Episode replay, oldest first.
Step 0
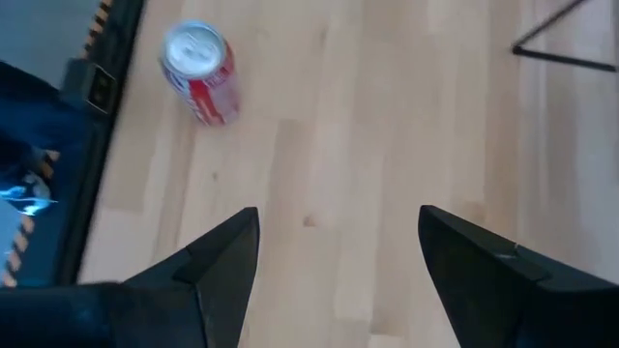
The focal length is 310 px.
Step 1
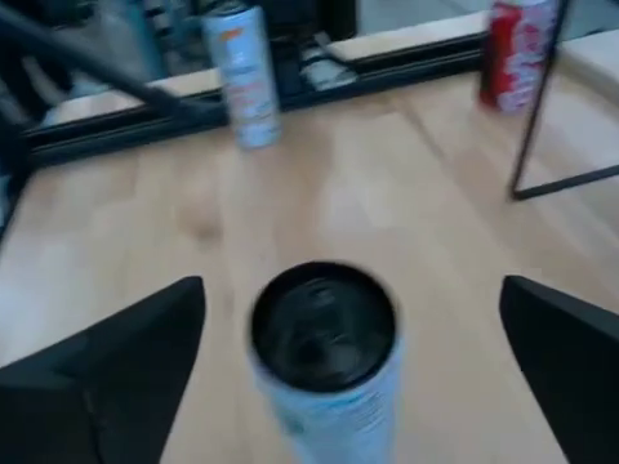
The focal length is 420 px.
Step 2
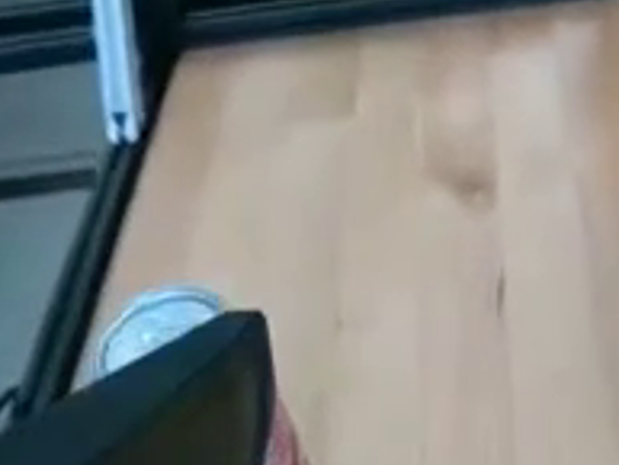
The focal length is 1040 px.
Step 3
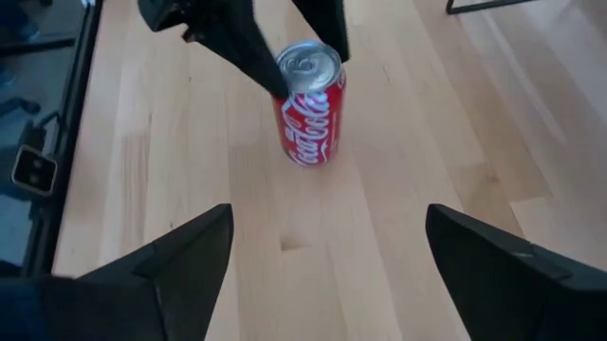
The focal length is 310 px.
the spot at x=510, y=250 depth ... 0.072 m
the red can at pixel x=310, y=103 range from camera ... 0.238 m
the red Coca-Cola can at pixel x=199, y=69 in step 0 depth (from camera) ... 0.271 m
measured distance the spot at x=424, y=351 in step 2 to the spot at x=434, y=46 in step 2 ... 0.287 m
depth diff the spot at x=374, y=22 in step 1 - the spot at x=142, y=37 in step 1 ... 1.102 m
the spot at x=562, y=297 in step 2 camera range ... 0.549 m
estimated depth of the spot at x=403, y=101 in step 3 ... 0.373 m
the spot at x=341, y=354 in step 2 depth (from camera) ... 0.563 m
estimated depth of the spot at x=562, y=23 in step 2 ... 0.737 m
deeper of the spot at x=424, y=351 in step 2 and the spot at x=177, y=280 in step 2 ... the spot at x=177, y=280 in step 2
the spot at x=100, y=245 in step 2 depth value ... 0.677 m
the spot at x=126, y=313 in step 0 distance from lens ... 0.039 m
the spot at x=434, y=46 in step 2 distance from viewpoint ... 0.754 m
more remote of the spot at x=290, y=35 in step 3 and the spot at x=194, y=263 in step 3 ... the spot at x=290, y=35 in step 3
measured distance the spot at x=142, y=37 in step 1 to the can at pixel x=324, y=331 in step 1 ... 1.929 m
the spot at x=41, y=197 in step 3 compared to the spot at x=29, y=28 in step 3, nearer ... the spot at x=41, y=197 in step 3
